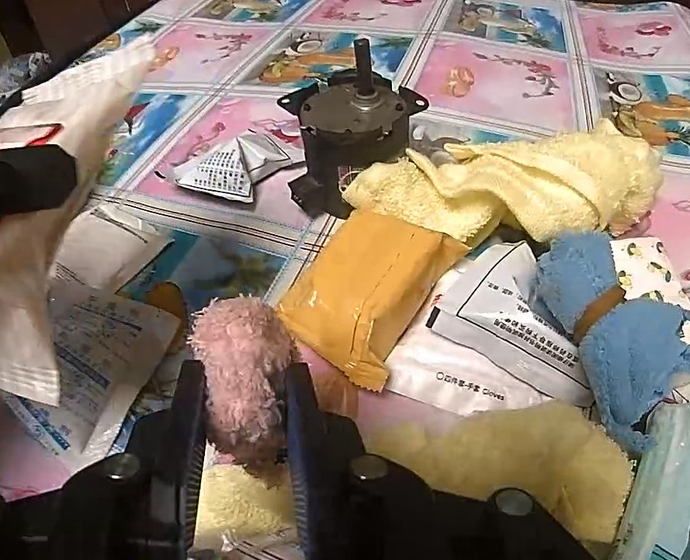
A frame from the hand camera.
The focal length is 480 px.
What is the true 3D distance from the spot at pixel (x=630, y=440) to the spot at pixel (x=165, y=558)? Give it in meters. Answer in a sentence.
They're about 0.150 m apart.
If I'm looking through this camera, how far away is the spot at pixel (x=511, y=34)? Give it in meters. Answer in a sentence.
It's roughly 0.416 m from the lens.
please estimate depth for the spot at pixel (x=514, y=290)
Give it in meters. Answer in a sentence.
I'd estimate 0.186 m.
